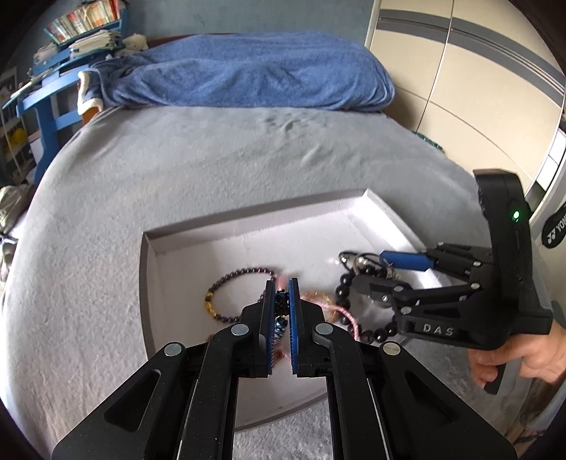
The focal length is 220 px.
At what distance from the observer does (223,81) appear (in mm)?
644

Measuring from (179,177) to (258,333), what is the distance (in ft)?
1.036

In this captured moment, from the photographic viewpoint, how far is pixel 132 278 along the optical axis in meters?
0.186

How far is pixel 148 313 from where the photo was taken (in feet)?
0.463

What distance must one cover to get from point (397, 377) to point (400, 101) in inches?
71.99

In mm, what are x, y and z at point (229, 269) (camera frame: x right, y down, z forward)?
(-55, 36, 215)

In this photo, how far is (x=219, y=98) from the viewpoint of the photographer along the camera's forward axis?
2.201ft

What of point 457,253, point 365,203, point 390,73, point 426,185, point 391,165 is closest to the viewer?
point 457,253

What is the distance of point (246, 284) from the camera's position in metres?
0.206

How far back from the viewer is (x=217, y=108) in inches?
24.78

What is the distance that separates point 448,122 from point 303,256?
1.473 m

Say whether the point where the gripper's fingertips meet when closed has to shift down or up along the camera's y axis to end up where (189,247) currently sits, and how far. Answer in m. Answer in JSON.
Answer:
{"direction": "up", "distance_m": 0.020}

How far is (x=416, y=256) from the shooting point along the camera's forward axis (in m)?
0.185

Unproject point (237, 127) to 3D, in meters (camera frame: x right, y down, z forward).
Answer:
(-0.113, -0.263, 0.487)

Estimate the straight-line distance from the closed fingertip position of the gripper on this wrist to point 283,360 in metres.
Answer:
0.075

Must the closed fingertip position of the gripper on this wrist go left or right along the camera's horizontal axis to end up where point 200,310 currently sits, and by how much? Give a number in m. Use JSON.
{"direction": "left", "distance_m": 0.075}

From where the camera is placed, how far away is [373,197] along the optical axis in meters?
0.286

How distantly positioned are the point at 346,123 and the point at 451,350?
2.360 ft

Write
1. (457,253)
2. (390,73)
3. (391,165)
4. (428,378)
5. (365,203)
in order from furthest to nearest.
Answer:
1. (390,73)
2. (391,165)
3. (365,203)
4. (457,253)
5. (428,378)

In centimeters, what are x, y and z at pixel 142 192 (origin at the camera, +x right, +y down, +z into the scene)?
(-21.8, -6.4, 28.1)

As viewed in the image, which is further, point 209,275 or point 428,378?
point 209,275

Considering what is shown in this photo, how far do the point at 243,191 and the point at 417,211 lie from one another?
0.309 m

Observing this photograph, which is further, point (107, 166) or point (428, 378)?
point (107, 166)

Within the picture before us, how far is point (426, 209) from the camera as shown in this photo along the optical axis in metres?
0.359

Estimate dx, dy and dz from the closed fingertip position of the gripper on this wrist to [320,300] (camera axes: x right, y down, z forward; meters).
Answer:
(0.035, 0.028, 0.067)

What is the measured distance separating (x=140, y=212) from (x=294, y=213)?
0.209 m
